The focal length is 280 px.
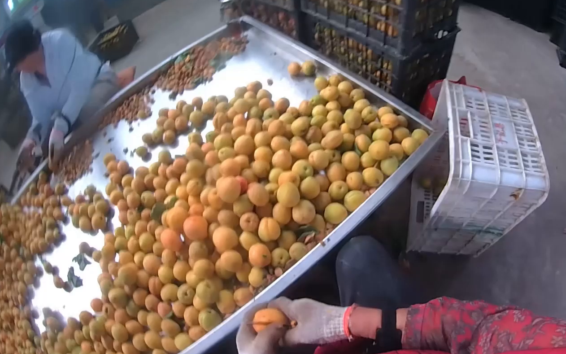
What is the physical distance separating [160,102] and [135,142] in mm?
187

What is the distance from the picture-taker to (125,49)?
75.99 inches

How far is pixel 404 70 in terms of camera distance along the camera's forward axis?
0.709m

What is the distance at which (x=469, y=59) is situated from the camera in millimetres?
1372

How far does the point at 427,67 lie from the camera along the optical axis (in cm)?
77.8

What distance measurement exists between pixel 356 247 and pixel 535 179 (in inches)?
17.64

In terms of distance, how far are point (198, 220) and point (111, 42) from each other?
228.1cm

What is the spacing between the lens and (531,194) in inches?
17.87

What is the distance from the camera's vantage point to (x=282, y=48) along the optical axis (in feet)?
3.248

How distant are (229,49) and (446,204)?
38.77 inches

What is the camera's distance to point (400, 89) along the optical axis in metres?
0.770

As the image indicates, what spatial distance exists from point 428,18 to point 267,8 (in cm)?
71.5

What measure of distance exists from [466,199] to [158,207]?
758 mm

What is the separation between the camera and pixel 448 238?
0.745 meters

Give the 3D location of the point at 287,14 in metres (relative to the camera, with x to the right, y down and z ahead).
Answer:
(-0.004, -0.638, 0.965)

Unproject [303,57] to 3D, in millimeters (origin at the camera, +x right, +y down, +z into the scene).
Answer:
(61, -419, 909)

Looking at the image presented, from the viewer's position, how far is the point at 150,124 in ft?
2.998

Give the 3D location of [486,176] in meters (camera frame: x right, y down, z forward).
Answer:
(0.427, 0.010, 0.470)
